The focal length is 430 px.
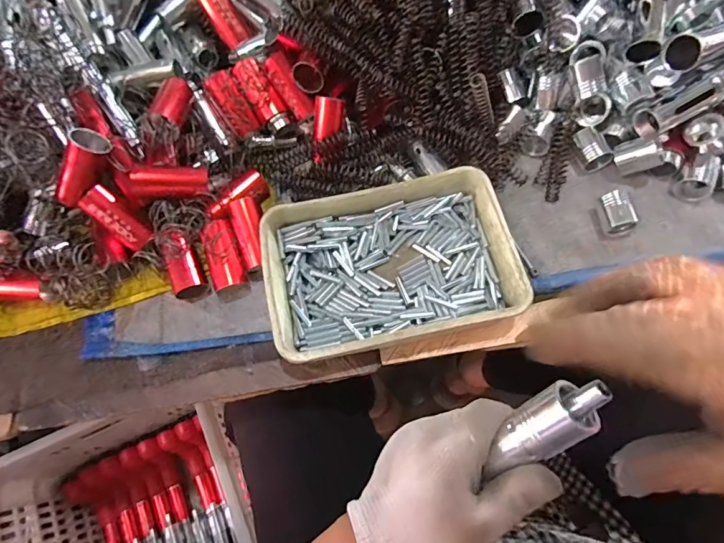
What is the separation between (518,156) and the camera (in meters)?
0.418

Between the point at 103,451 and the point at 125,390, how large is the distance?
0.523 meters

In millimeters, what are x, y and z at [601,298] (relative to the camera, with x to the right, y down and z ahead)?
(120, 14, 216)

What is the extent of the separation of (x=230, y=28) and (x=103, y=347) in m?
0.328

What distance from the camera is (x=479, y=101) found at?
37.5cm

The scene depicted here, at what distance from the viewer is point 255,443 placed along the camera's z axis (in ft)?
1.422

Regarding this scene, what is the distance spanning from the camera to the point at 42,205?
0.400m

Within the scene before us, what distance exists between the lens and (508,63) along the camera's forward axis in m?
0.420

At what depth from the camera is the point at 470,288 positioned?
1.211 feet

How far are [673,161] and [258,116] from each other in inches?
15.42

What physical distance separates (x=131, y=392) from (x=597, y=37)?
528 millimetres

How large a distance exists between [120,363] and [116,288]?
0.068 m

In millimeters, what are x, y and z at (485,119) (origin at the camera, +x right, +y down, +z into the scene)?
(114, -140, 397)

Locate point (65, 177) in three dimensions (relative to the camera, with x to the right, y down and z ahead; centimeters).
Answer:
(-24.7, -7.9, 35.9)

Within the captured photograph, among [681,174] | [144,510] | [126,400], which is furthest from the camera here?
[144,510]

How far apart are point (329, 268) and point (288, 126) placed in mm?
157

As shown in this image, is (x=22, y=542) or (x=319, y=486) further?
(x=22, y=542)

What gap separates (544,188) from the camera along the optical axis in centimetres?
41.1

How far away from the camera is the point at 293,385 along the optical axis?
35.9cm

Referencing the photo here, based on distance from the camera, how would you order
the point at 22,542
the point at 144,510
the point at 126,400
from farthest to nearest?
the point at 144,510 → the point at 22,542 → the point at 126,400

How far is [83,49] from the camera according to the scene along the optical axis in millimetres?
411

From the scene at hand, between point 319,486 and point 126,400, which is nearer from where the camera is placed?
point 126,400

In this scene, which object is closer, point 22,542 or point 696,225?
point 696,225
